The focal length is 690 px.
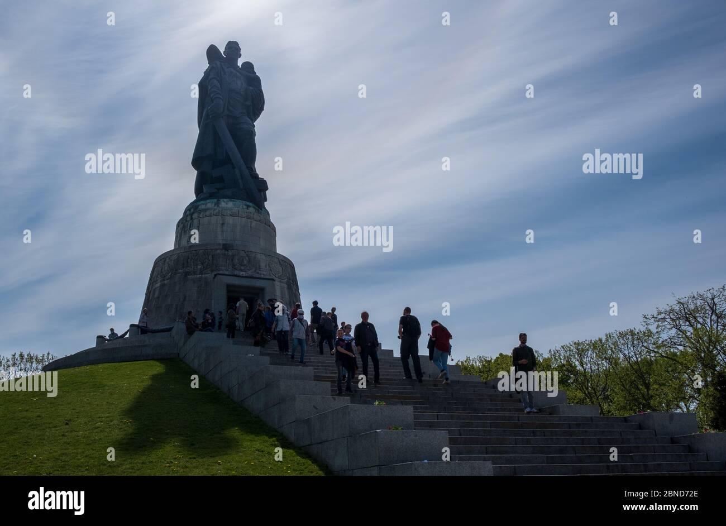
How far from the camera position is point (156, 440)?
12.9m

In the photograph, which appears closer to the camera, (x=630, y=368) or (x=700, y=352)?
(x=700, y=352)

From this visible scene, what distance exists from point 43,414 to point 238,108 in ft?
79.9

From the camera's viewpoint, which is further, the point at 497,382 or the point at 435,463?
the point at 497,382

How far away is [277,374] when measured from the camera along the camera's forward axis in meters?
15.4

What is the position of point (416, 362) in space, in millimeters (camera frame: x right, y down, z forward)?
(1361, 2503, 17344)

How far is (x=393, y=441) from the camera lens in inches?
417

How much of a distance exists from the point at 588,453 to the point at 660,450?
1.84 meters

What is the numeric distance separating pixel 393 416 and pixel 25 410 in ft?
29.7

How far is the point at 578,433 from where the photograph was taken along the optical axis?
14258 mm

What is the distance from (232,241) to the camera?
32750mm

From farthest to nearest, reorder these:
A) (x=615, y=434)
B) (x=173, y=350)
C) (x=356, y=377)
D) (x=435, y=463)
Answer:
(x=173, y=350) > (x=356, y=377) > (x=615, y=434) > (x=435, y=463)

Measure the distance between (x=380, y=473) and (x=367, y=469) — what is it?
0.42m

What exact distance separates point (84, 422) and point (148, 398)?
252cm

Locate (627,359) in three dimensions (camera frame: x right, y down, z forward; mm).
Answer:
(15277, 5554, 39594)

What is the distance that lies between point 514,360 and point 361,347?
348 cm

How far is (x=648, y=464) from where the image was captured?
492 inches

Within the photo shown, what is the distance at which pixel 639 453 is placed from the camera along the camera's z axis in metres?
13.3

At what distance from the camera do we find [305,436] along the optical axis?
1298 centimetres

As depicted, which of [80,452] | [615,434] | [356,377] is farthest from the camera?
[356,377]

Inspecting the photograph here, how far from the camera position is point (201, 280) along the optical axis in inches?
1216

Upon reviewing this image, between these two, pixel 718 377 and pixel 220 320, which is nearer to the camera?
pixel 718 377

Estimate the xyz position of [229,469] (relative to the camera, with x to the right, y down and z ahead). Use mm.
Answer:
(-2176, 3380, 11219)
